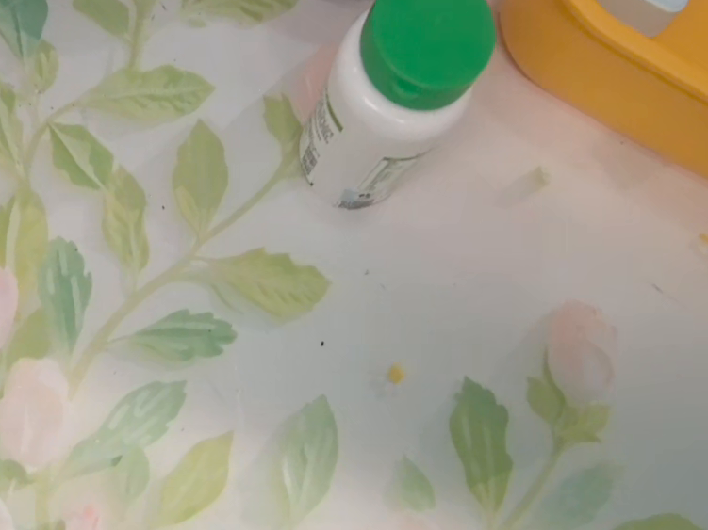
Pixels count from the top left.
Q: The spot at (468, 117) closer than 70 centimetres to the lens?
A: yes
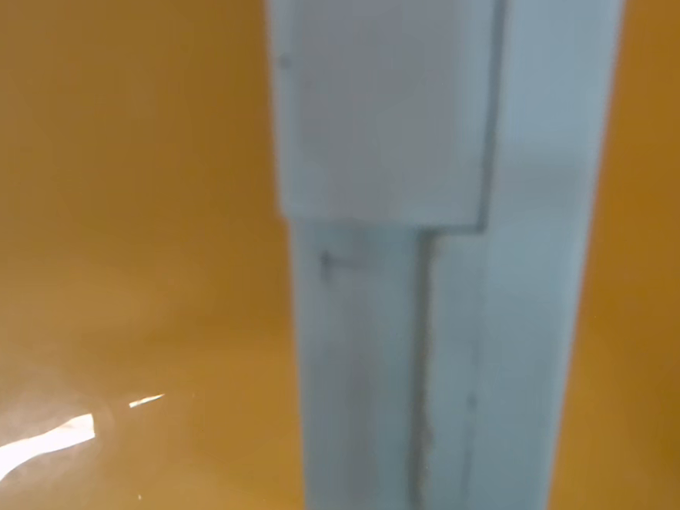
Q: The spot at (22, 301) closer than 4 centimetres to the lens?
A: no
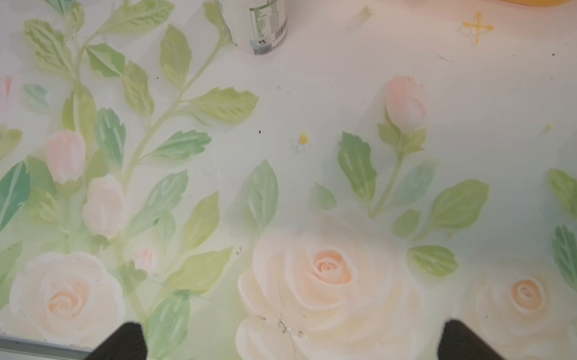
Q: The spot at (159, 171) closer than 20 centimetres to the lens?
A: no
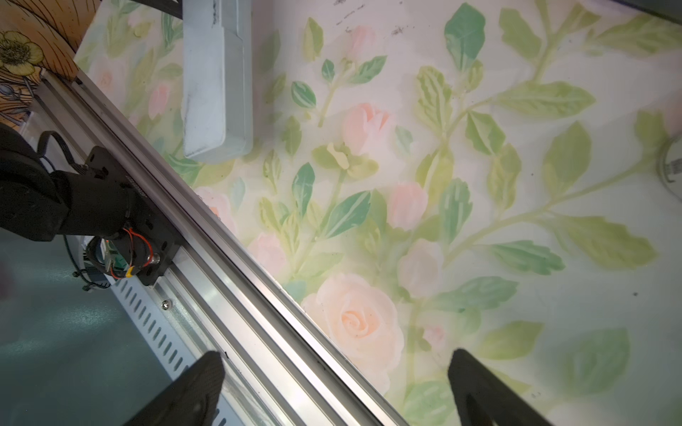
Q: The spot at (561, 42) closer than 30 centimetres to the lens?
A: yes
